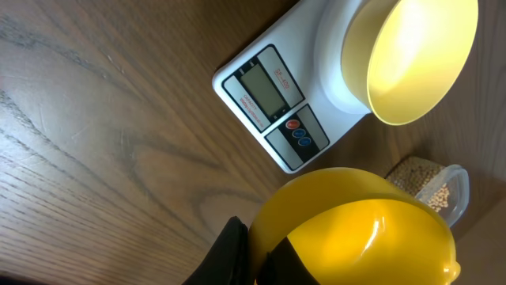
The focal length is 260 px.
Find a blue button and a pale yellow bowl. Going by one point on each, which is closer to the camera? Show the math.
Blue button: pixel (304, 142), depth ≈ 28.1 cm
Pale yellow bowl: pixel (409, 36), depth ≈ 23.7 cm
Compare the depths: 23.7 < 28.1
Closer to the camera: pale yellow bowl
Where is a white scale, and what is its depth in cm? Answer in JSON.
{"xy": [280, 85], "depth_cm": 23.4}
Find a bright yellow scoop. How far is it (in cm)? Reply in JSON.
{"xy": [369, 237], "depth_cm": 10.5}
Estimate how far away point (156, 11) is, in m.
0.185
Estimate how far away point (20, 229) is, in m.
0.213
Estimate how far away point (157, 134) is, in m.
0.227
